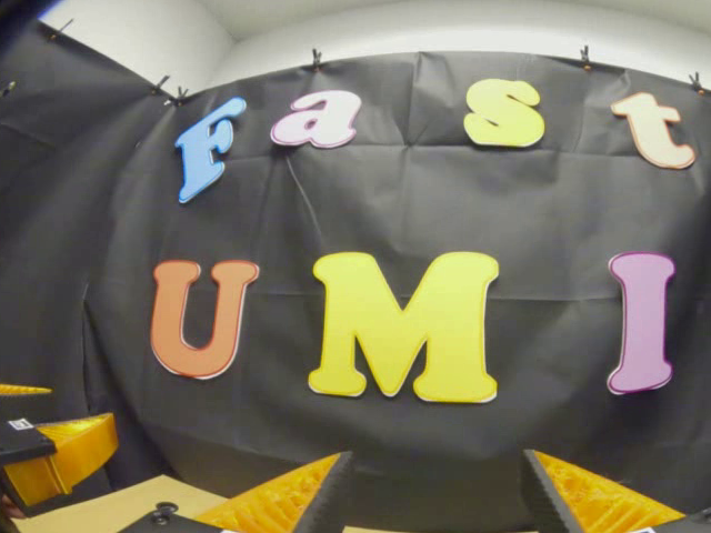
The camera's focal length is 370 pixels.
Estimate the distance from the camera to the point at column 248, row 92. About 40.8 inches from the camera.
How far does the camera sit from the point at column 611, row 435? I'd estimate 17.9 inches.
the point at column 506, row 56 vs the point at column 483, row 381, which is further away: Probably the point at column 506, row 56.
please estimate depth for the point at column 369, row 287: It's roughly 26.3 inches from the lens.
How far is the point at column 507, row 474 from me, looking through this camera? 19.5 inches, roughly.
